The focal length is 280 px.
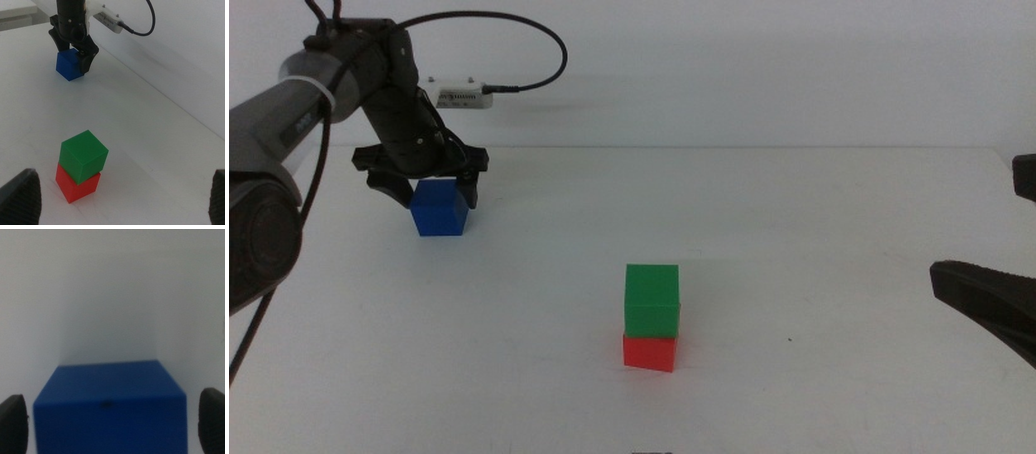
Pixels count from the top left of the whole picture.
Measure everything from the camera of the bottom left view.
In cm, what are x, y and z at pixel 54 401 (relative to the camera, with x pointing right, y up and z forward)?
(-2.2, -2.3, 10.8)

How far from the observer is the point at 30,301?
147mm

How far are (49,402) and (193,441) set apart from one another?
0.092m

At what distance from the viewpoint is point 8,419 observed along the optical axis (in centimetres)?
9.8

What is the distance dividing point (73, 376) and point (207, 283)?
84 millimetres

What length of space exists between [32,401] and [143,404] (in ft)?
0.234

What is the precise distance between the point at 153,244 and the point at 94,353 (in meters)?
0.065

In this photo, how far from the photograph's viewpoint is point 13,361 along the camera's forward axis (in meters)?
0.150

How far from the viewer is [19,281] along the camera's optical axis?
146mm

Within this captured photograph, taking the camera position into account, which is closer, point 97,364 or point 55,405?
point 55,405

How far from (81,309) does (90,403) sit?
0.059 meters

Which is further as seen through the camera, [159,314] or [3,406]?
[159,314]

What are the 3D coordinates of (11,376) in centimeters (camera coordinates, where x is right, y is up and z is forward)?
(-5.4, -1.9, 15.1)

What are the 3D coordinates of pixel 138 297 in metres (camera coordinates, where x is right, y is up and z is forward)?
(0.014, 0.023, 0.149)

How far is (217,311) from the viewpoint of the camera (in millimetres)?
151

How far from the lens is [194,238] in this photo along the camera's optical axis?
0.147 metres

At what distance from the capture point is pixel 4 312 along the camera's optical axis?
0.147 meters

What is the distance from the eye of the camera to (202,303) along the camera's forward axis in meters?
0.151

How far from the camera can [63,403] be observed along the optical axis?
0.106 meters

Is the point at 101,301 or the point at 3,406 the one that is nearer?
the point at 3,406

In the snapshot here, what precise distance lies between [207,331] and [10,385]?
0.109 metres
